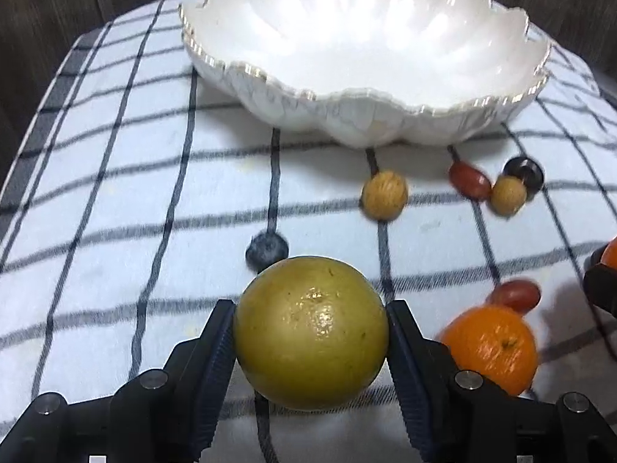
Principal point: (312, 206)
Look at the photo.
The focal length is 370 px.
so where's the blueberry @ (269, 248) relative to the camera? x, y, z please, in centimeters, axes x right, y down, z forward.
(-2.0, 1.8, 18.3)
